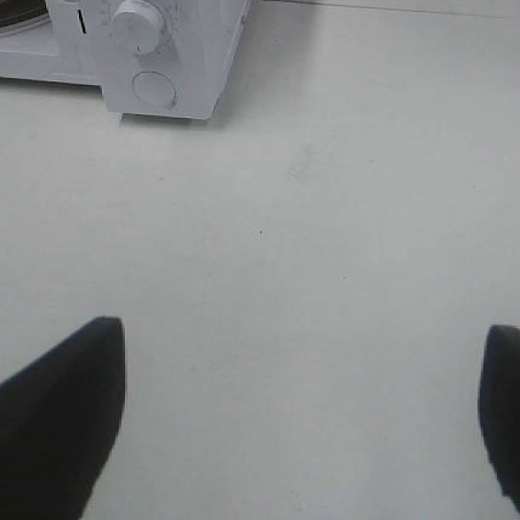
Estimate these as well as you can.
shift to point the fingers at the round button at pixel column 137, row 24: left by 0.119 m and up by 0.036 m
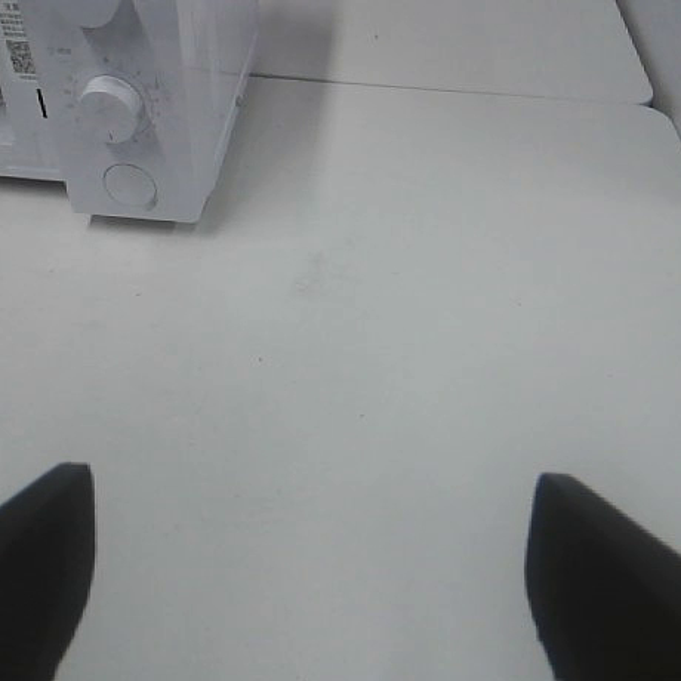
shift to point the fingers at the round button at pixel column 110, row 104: left by 0.119 m and up by 0.038 m
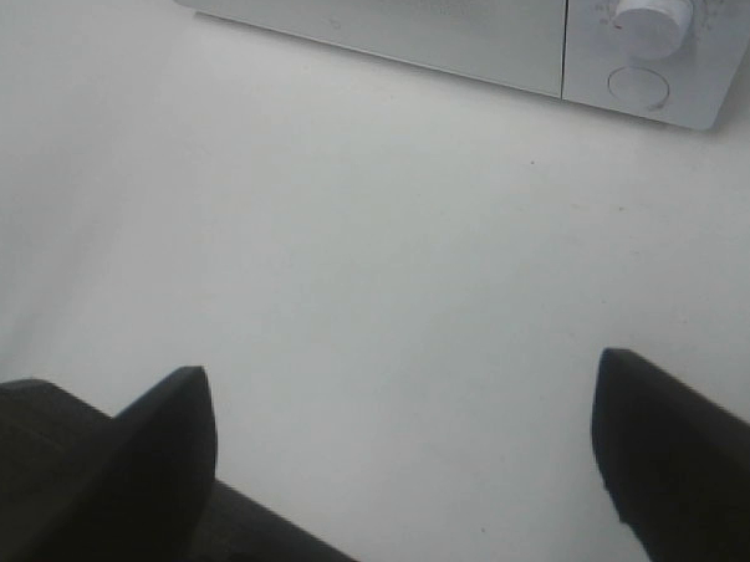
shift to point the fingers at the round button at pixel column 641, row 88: right by 0.151 m and up by 0.025 m
